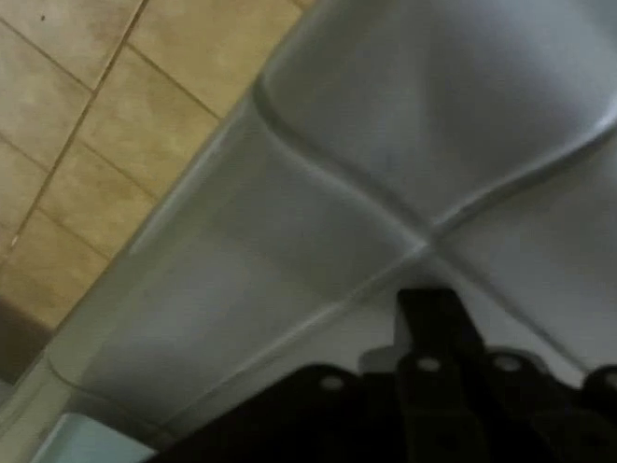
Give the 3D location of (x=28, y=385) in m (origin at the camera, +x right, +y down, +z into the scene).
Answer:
(-0.114, 0.063, 0.274)

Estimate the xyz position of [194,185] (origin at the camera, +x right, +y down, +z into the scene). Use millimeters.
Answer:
(-28, -11, 168)

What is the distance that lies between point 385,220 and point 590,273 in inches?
1.74

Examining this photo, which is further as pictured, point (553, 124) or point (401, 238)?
point (401, 238)

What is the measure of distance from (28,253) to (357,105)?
201.2cm

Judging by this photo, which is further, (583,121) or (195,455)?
(583,121)

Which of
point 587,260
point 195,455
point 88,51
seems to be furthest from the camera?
point 88,51

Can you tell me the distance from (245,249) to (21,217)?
185.7 cm

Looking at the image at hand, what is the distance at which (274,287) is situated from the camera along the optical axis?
182 millimetres

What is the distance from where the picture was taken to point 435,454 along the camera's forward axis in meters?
0.093

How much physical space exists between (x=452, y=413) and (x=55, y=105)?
5.217 feet

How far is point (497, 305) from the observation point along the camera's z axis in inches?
6.33

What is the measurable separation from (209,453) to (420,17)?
0.258 ft

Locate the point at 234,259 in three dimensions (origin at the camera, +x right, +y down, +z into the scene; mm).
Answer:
(-19, 7, 178)

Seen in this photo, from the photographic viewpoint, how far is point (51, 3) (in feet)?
4.495

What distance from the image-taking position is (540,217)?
13.8 cm

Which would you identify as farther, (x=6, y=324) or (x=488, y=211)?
(x=6, y=324)

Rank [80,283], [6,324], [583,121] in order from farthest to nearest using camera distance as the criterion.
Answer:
[6,324] → [80,283] → [583,121]

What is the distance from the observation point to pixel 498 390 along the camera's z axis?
118mm

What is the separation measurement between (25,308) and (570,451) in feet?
7.508

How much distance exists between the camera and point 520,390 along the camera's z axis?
11.8 centimetres

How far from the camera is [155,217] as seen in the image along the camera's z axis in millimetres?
185

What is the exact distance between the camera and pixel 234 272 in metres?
0.182
